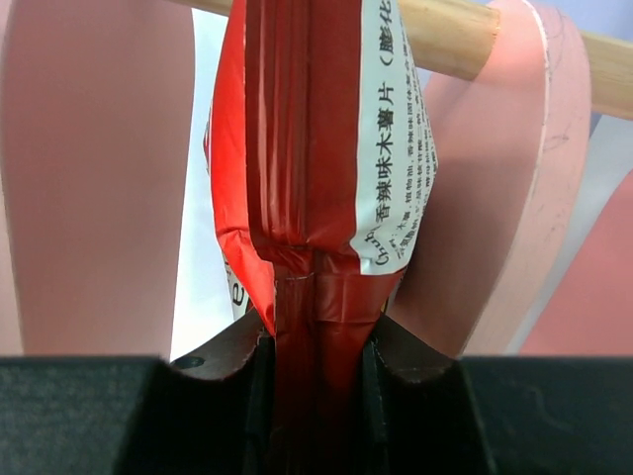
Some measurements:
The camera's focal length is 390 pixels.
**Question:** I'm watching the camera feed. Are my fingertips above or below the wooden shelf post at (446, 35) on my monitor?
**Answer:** Below

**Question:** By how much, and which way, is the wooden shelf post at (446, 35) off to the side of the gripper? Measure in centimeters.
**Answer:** Right 5.4 centimetres

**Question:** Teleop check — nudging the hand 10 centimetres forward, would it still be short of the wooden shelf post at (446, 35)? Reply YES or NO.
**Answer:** NO

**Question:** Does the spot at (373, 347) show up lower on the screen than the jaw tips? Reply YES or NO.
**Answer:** YES

